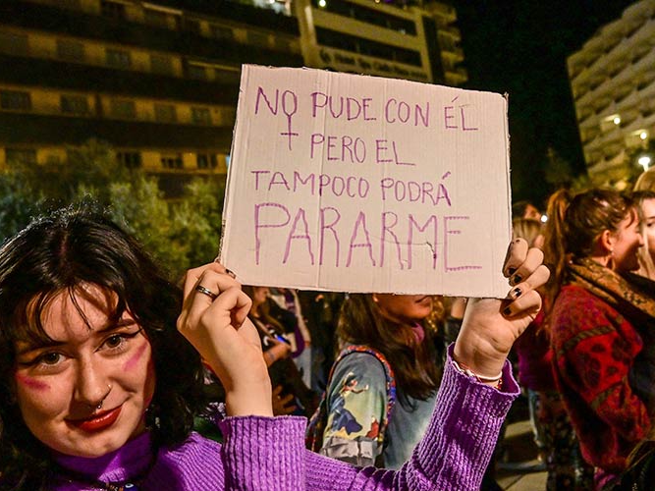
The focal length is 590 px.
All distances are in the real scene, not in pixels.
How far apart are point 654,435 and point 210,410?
3.85 ft

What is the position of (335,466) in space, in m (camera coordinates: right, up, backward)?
(0.02, -0.59, -1.56)

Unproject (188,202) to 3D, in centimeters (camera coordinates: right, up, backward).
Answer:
(-857, 262, -3591)

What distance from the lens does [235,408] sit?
4.03ft

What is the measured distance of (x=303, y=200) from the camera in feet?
4.84

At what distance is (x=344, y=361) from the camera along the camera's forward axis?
2.33m

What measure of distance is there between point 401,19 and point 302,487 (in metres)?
64.9

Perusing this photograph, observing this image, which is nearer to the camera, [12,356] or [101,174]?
[12,356]

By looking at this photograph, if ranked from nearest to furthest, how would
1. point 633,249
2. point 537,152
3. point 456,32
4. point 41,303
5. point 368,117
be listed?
point 41,303 → point 368,117 → point 633,249 → point 537,152 → point 456,32

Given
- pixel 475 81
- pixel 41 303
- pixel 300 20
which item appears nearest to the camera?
pixel 41 303

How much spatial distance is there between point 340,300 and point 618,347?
4.39m

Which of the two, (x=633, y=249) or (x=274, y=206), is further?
(x=633, y=249)

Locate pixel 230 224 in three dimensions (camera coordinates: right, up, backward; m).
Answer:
(-0.24, 0.05, -1.43)

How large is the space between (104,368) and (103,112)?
43.7 meters

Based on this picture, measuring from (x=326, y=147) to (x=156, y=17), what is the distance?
49.1 m

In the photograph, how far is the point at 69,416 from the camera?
4.21ft

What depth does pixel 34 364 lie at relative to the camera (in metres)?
1.30

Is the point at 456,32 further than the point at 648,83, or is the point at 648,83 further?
the point at 456,32

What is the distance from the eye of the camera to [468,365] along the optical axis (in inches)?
56.6

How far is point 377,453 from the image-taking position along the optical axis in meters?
2.07

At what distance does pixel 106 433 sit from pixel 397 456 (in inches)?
50.1

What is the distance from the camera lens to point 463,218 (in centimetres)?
152

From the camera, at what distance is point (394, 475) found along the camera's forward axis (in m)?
1.53
